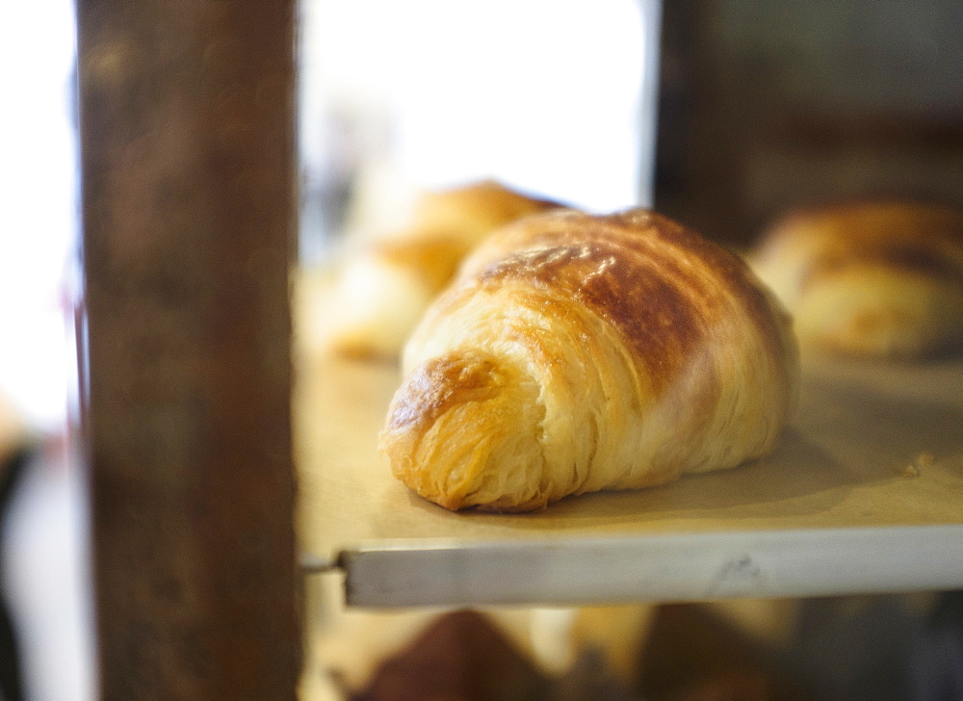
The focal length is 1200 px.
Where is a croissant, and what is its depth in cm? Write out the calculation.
Position in the image: (587, 365)
Endpoints: (388, 414), (787, 319)
Size in the image = √((787 - 388)² + (414 - 319)²) = 410 px
Actual size ≈ 10.6 cm
Depth = focal length × actual size / size in the image = 1200 × 10.6 / 410 = 31.0 cm
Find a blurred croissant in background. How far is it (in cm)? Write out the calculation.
Position in the image: (414, 266)
Endpoints: (327, 345), (503, 185)
Size in the image = √((503 - 327)² + (345 - 185)²) = 238 px
Actual size ≈ 9.9 cm
Depth = focal length × actual size / size in the image = 1200 × 9.9 / 238 = 49.9 cm
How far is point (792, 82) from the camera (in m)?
0.519
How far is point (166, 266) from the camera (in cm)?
21.8
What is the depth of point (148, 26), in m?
0.213
